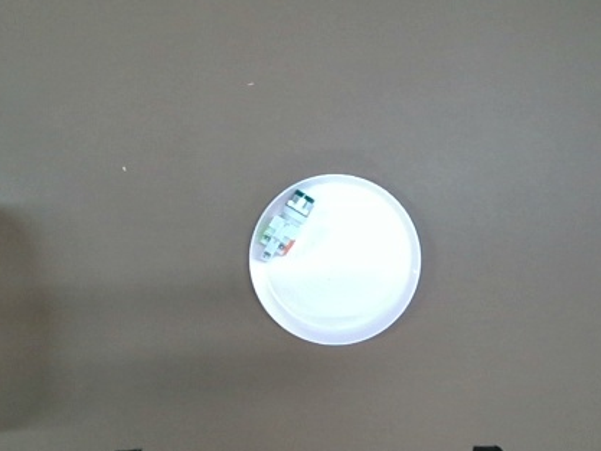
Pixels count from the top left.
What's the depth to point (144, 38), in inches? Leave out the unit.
24.9
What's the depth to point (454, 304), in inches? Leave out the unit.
23.8
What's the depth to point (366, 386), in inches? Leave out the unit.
24.2
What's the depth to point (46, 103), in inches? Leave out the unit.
25.3
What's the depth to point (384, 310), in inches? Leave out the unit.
23.7
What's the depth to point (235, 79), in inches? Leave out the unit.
24.6
